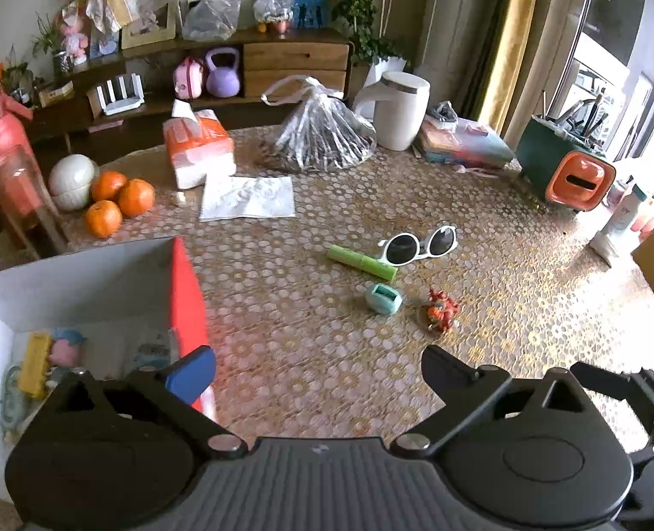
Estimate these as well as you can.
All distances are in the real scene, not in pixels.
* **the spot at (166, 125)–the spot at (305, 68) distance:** 44.9 inches.
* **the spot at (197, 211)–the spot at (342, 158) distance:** 9.2 inches.
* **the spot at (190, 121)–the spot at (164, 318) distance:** 11.5 inches.
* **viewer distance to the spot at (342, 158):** 19.1 inches.
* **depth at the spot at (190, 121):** 16.2 inches.
